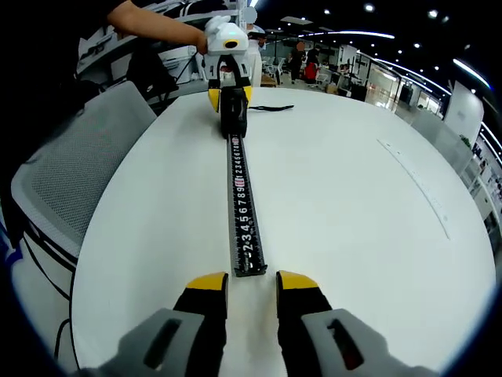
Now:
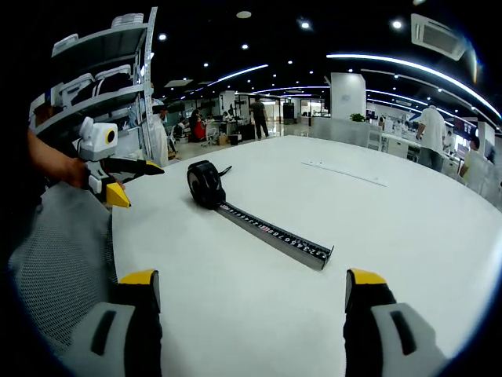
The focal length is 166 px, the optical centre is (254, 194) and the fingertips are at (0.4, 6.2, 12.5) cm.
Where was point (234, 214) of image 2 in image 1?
[234, 152]
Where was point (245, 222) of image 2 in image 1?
[232, 165]
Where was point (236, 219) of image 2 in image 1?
[230, 157]
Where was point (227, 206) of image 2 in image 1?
[237, 141]
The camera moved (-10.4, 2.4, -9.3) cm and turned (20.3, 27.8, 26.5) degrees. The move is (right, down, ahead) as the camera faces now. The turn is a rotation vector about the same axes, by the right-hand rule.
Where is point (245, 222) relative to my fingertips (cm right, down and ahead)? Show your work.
Match in image 1: (232, 165)
Lens distortion: small
Without the rotation = (232, 165) rotated by (-20.3, -27.8, -26.5) degrees = (139, 262)
Disparity in x = 139 - 245 = -106 px
Pixels from centre = 139 - 254 = -115 px
Depth = (focal length * move right - pixels from centre * move ahead) / disparity = (166 * (-10.4) - (-115) * (-9.3)) / (-106) = (-1726.4 - 1069.5) / (-106) = -2795.9 / (-106) = 26.4 cm
Right of the camera = (x - centre x) * depth / focal length = (245 - 254) * 26.4 / 166 = -1.4 cm
Down from the camera = (y - centre y) * depth / focal length = (222 - 194) * 26.4 / 166 = 4.5 cm
Offset = (right, down, depth) - fingertips = (-1.4, 4.5, 26.4) - (0.4, 6.2, 12.5) = (-1.8, -1.7, 13.9) cm
Between the fingers? no
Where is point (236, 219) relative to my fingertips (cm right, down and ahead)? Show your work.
Match in image 1: (230, 157)
Lens distortion: small
Without the rotation = (230, 157) rotated by (-20.3, -27.8, -26.5) degrees = (132, 254)
Disparity in x = 132 - 236 = -104 px
Pixels from centre = 132 - 254 = -122 px
Depth = (focal length * move right - pixels from centre * move ahead) / disparity = (166 * (-10.4) - (-122) * (-9.3)) / (-104) = (-1726.4 - 1134.6) / (-104) = -2861 / (-104) = 27.5 cm
Right of the camera = (x - centre x) * depth / focal length = (236 - 254) * 27.5 / 166 = -3.0 cm
Down from the camera = (y - centre y) * depth / focal length = (219 - 194) * 27.5 / 166 = 4.1 cm
Offset = (right, down, depth) - fingertips = (-3.0, 4.1, 27.5) - (0.4, 6.2, 12.5) = (-3.4, -2.1, 15.0) cm
Between the fingers? no
